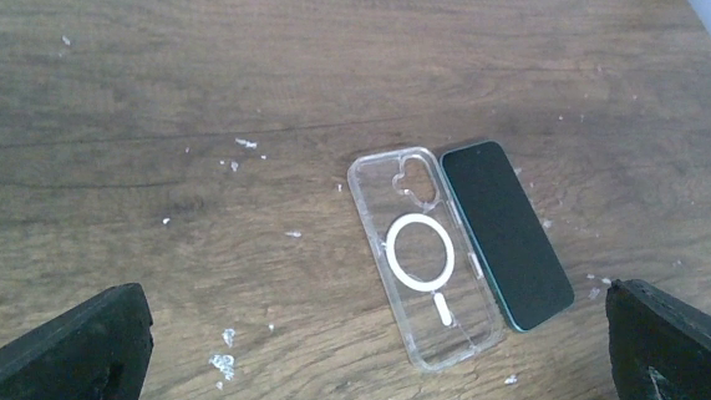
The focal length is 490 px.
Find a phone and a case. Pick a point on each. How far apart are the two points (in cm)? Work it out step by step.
Phone: pixel (531, 284), depth ≈ 37.2 cm
Case: pixel (447, 315), depth ≈ 33.8 cm
Offset across the image ≈ 7.0 cm
Depth offset = 37.2 − 33.8 = 3.4 cm
Straight-line distance = √(offset across the image² + depth offset²) = √(7.0² + 3.4²) = 7.8 cm
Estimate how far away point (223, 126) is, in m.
0.338
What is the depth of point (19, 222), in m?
0.261
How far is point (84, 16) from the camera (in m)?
0.333
